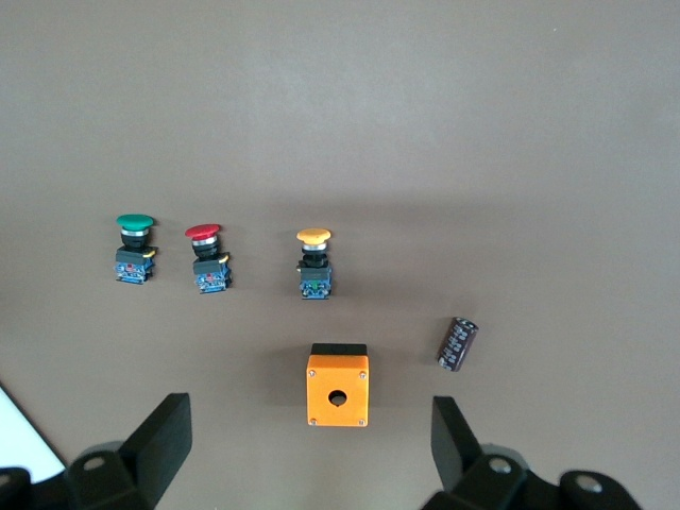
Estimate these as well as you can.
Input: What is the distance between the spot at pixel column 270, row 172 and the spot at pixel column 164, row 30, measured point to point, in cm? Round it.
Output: Estimated: 19 centimeters.
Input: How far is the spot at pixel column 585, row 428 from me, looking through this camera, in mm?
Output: Its depth is about 557 millimeters.
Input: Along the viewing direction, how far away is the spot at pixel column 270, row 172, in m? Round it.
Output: About 0.48 meters.
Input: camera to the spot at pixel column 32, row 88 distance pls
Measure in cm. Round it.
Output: Approximately 46 centimeters.
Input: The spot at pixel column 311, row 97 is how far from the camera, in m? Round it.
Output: The spot at pixel column 311, row 97 sits about 0.45 meters away.
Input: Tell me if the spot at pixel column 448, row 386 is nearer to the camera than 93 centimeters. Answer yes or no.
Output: yes
